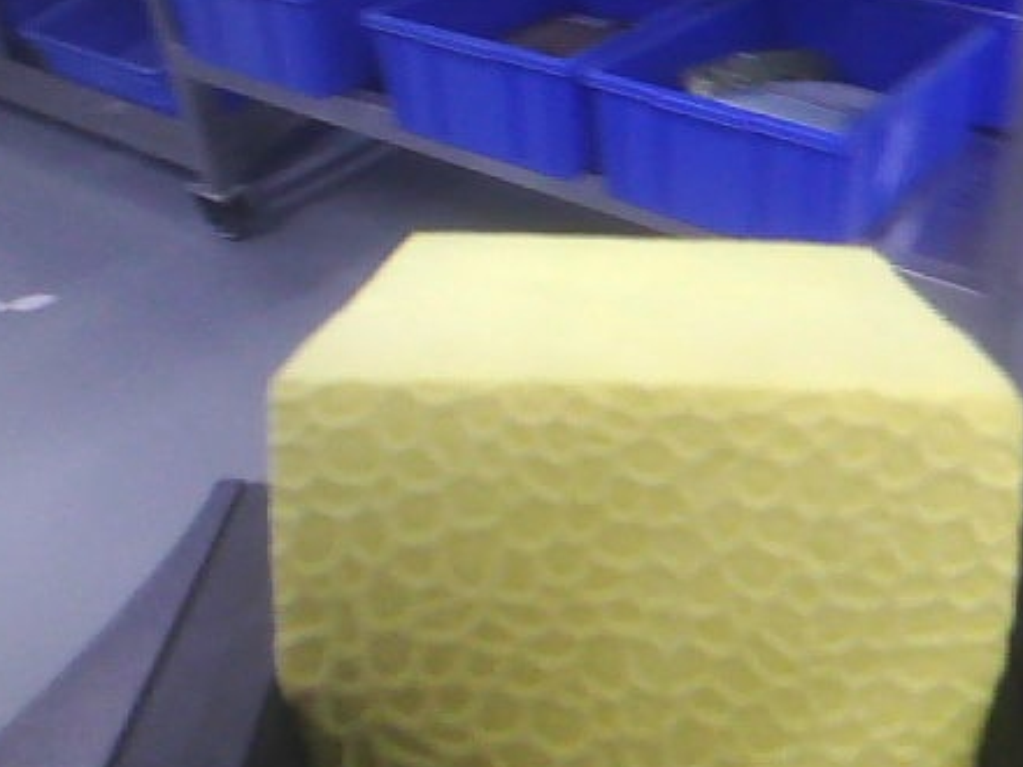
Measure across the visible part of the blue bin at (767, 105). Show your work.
Physical size ~ 49.6 cm
Edges: (597, 72), (964, 145)
Size in pixels = sqrt((964 - 597)**2 + (145 - 72)**2) = 374 px
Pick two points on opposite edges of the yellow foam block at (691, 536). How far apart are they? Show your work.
Physical size ~ 5.4 cm
Edges: (275, 536), (1017, 536)
Size in pixels = 1017 - 275 = 742 px
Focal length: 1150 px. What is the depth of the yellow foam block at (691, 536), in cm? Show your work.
Distance = focal length * physical size / size in pixels = 1150 * 5.4 / 742 = 8.4 cm
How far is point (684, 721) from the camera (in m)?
0.09
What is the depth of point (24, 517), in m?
1.54
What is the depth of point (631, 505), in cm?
8.4
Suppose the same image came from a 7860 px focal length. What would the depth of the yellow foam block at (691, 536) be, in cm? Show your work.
Distance = focal length * physical size / size in pixels = 7860 * 5.4 / 742 = 57.2 cm
